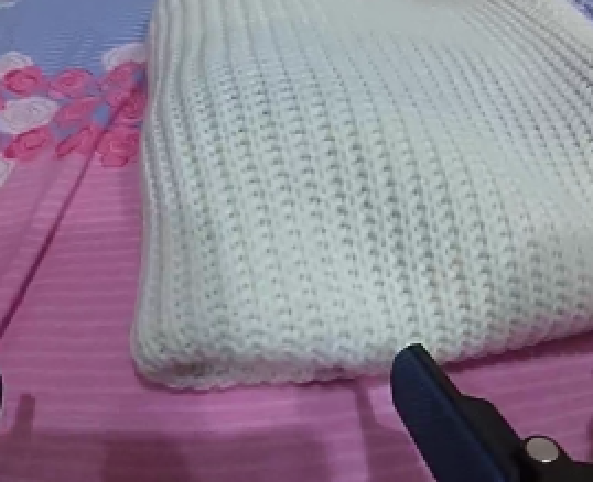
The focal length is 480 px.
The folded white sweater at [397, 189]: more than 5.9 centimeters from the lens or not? Yes.
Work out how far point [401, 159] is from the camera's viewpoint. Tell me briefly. 13.4 centimeters, roughly.
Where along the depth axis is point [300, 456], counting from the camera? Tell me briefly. About 12.4 centimeters.
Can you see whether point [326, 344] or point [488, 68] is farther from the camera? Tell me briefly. Point [488, 68] is further.
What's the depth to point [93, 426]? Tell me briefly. Around 12.4 centimeters.
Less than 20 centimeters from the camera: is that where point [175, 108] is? Yes.
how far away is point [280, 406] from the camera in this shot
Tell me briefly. Close to 13.5 centimeters.
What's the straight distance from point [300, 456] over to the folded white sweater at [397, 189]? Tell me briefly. Around 7.8 centimeters.
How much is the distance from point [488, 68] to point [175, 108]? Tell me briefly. It comes to 12.2 centimeters.
